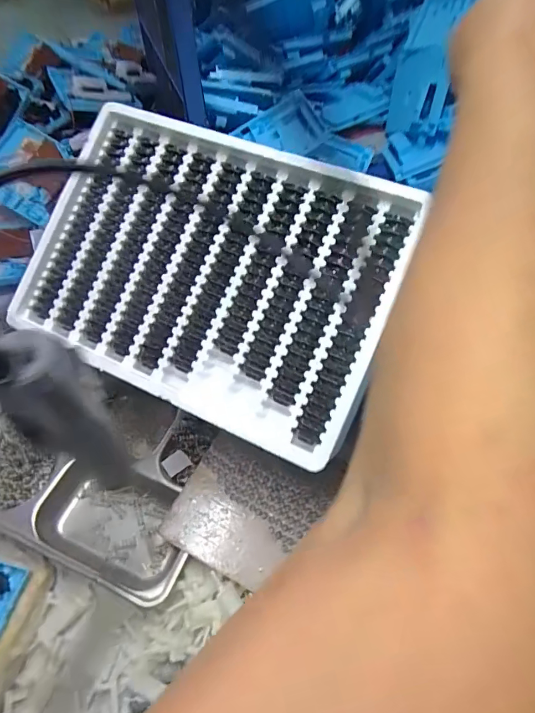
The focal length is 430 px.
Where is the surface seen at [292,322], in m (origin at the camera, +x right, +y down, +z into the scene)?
(0.022, -0.031, 0.382)

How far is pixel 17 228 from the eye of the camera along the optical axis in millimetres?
696

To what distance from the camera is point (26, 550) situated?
442 millimetres

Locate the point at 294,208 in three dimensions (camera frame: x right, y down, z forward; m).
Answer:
(0.026, -0.138, 0.399)

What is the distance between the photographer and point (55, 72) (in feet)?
2.541

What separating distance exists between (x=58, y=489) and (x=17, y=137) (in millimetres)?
598

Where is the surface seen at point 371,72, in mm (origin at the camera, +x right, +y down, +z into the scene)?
(215, -584, 880)

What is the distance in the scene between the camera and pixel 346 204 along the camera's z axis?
1.261 feet

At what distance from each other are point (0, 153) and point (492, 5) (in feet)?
2.467

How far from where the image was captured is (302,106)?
61.7 cm

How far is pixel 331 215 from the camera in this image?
1.270 feet

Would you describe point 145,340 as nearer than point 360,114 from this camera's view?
Yes

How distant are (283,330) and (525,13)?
0.836ft

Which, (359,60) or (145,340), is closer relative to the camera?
(145,340)

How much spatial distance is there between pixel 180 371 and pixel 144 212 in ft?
0.546

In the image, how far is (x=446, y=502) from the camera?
0.323ft

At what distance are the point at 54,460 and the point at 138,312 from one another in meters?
0.203

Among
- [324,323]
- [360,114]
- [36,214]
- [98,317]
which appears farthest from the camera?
[360,114]

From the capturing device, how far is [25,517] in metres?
0.443

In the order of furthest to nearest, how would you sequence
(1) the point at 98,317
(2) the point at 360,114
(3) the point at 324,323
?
(2) the point at 360,114 → (1) the point at 98,317 → (3) the point at 324,323

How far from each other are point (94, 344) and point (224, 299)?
138 mm

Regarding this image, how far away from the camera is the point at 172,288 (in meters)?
0.413

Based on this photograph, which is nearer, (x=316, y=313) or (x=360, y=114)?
(x=316, y=313)
